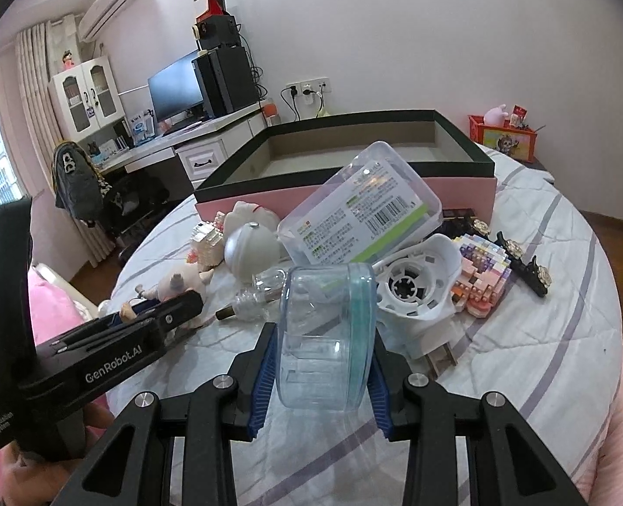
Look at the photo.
Camera-to-surface at [466, 183] range? Reply in plain English.
Judging by eye, the surface at [466, 183] is 19 cm from the camera.
Between the surface at [392, 273] and the surface at [232, 133], how much farther out is the latter? Reply in plain English.
From the viewpoint, the surface at [232, 133] is farther than the surface at [392, 273] by approximately 101 cm.
If you measured from the camera, would the surface at [325, 55] or the surface at [369, 357] be closer? Reply in plain English.
Out of the surface at [325, 55] and the surface at [369, 357], closest to the camera is the surface at [369, 357].
Please report the distance between the lens and the surface at [282, 211]. Reply in plain English.
The surface at [282, 211] has a depth from the camera of 24 cm.
From this vantage point, how far off is the surface at [267, 352]? Reply in plain English.
Measured from the camera, the surface at [267, 352] is 9 cm away.
What's the as-the-crow-flies distance from the surface at [466, 183] to the surface at [267, 352]? Reply in plain English.
The straight-line distance between the surface at [466, 183] and the surface at [267, 352] is 20 cm.
